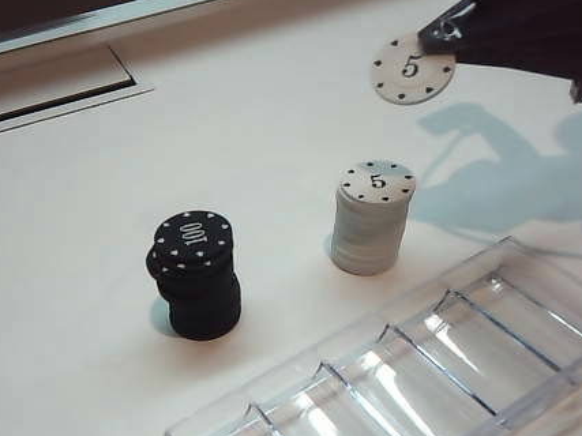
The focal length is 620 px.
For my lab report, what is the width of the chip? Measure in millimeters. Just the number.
25
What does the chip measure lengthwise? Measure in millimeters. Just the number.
36
